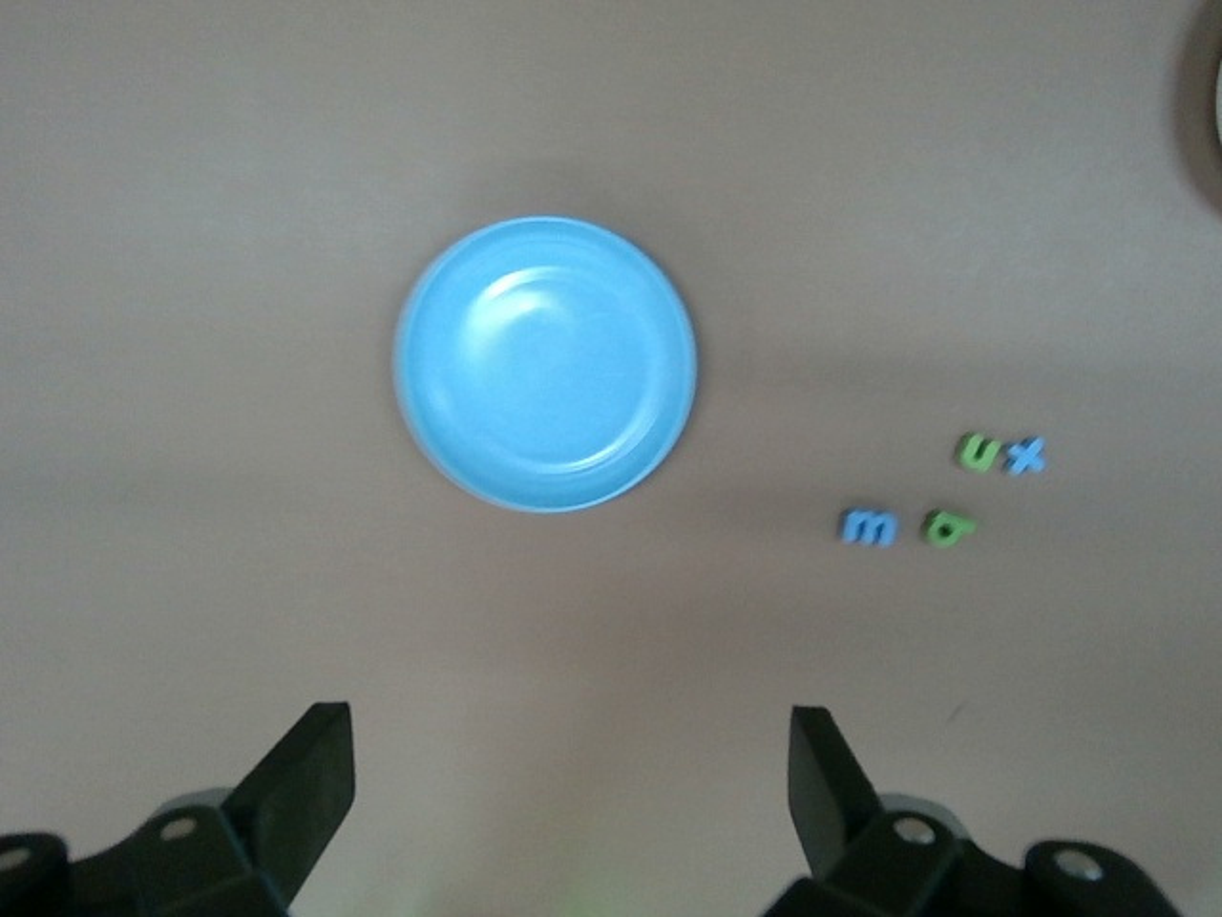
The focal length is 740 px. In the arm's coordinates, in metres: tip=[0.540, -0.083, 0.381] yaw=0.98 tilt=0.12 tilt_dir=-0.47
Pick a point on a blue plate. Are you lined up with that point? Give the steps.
Blue plate: pixel (545, 344)
Spot straight below the gripper: (595, 445)
Gap right in the image ≈ -0.033 m
Gap up in the image ≈ 0.073 m
Image right, in the arm's axes = (cos(yaw), sin(yaw)) = (cos(0.98), sin(0.98)) = (0.557, 0.830)
Image up, in the arm's axes = (-sin(yaw), cos(yaw)) = (-0.830, 0.557)
Move = gap right × image right + gap up × image up = -0.033 × (0.557, 0.830) + 0.073 × (-0.830, 0.557) = (-0.079, 0.013) m
New position = tip + move = (0.540, -0.083) + (-0.079, 0.013) = (0.461, -0.070) m
Distance to move = √((-0.079)² + 0.013²) = 0.080 m
Lined up (within 0.02 m)? 0.080 ≥ 0.02, so no
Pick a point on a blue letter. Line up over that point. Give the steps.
Blue letter: pixel (863, 526)
Spot straight below the gripper: (595, 445)
Gap right in the image ≈ 0.199 m
Gap up in the image ≈ -0.065 m
Image right, in the arm's axes = (cos(yaw), sin(yaw)) = (cos(0.98), sin(0.98)) = (0.557, 0.830)
Image up, in the arm's axes = (-sin(yaw), cos(yaw)) = (-0.830, 0.557)
Move = gap right × image right + gap up × image up = 0.199 × (0.557, 0.830) + (-0.065) × (-0.830, 0.557) = (0.165, 0.129) m
New position = tip + move = (0.540, -0.083) + (0.165, 0.129) = (0.705, 0.046) m
Distance to move = √(0.165² + 0.129²) = 0.209 m
Lined up already (within 0.02 m)? 0.209 ≥ 0.02, so no
